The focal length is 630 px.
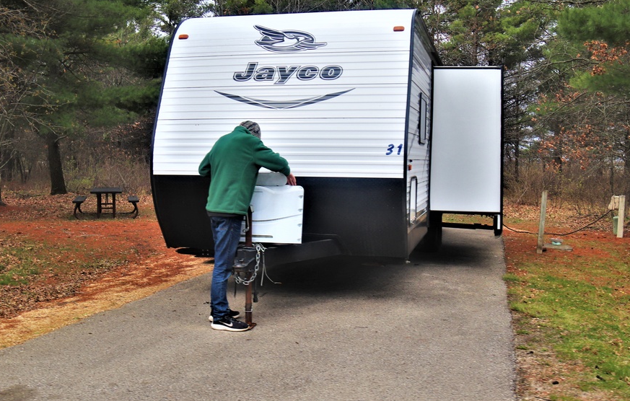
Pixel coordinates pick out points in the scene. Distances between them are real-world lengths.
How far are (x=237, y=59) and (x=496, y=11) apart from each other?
20782 millimetres

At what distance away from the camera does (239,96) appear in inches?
268

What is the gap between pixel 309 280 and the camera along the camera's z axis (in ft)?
26.9

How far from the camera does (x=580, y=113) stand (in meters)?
17.7

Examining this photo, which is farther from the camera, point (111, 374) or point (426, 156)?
point (426, 156)

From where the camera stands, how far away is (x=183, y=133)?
6.88 m

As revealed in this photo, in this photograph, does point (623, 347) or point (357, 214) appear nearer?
point (623, 347)

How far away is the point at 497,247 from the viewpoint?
11750 millimetres

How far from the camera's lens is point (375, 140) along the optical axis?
6.39 meters

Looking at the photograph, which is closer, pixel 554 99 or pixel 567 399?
pixel 567 399

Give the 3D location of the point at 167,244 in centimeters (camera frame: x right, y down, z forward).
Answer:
(-167, 49, 710)

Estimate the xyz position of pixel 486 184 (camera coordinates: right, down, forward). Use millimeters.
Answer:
(2486, -225, 9141)

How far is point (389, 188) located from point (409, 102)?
923 mm

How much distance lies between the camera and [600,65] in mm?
12966

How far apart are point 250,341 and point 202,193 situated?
6.46 feet

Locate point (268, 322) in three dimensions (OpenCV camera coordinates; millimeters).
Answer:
(-445, 1170, 6041)

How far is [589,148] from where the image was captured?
19.3 metres

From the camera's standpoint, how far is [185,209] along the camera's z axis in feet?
22.4

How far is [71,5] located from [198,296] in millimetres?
11537

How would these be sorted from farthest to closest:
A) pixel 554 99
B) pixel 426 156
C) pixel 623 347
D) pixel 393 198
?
1. pixel 554 99
2. pixel 426 156
3. pixel 393 198
4. pixel 623 347

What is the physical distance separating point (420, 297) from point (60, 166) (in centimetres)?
1939

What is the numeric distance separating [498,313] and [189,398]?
366cm

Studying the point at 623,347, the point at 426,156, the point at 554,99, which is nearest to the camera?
the point at 623,347
